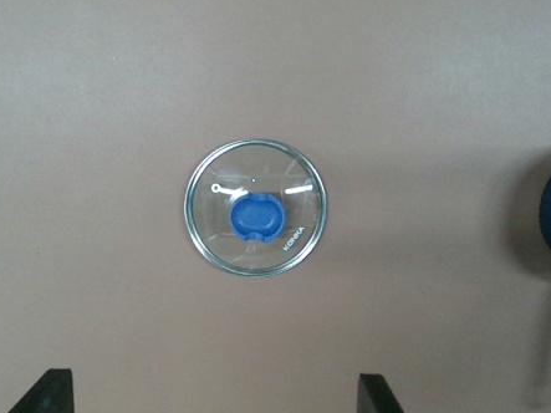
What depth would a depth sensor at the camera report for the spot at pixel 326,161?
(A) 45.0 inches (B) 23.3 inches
B

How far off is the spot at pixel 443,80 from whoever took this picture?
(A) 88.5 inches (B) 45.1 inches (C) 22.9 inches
C

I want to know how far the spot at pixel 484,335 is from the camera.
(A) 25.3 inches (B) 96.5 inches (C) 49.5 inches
A

